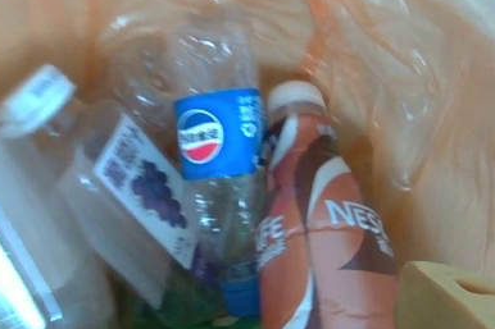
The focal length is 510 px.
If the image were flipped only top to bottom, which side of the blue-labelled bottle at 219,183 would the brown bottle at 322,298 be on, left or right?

right

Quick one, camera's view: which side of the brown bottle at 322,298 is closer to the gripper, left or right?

left

